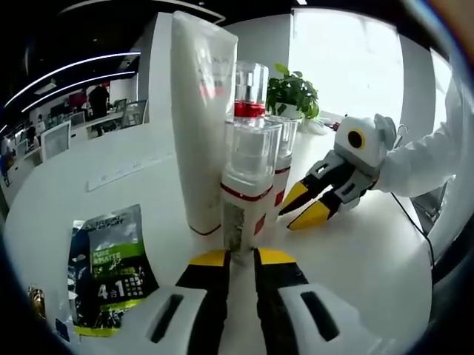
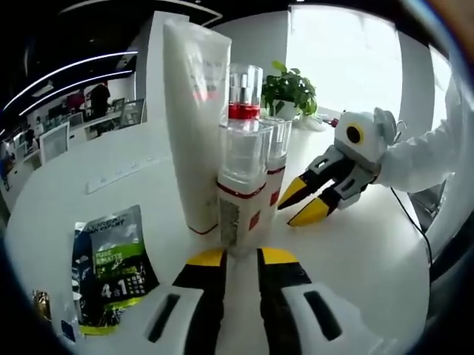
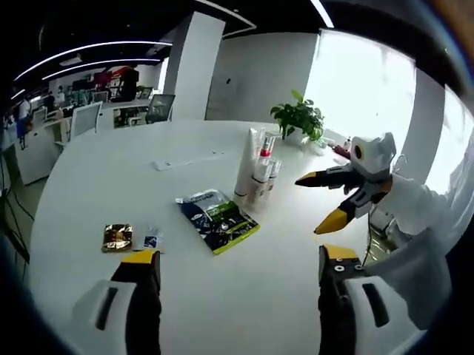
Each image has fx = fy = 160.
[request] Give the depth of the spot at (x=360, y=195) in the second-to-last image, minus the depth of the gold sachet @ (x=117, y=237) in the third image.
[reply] -5.1 cm
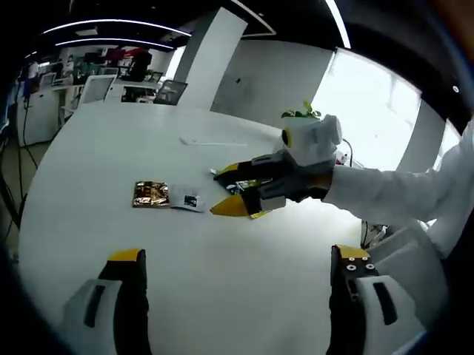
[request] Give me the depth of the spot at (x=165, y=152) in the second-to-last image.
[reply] 53.6 cm
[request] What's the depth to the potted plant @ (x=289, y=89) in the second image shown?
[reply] 67.7 cm
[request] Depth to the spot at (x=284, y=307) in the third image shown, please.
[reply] 17.0 cm
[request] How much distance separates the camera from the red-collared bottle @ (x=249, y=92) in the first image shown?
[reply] 11.9 cm
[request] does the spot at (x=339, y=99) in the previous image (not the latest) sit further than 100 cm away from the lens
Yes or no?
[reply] Yes
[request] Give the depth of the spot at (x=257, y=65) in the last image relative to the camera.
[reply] 273.6 cm
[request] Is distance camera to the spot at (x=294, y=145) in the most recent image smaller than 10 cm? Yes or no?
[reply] No
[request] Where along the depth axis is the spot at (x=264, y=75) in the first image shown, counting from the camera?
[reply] 11.9 cm
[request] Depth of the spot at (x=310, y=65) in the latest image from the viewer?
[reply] 207.1 cm
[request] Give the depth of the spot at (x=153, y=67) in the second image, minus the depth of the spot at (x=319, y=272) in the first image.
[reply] 162.5 cm
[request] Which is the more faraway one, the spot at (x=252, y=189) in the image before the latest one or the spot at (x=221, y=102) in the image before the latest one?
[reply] The spot at (x=221, y=102) in the image before the latest one
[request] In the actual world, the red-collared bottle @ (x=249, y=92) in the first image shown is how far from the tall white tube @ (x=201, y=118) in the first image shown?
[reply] 6.5 cm
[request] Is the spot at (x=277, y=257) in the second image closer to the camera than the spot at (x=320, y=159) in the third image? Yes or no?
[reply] Yes
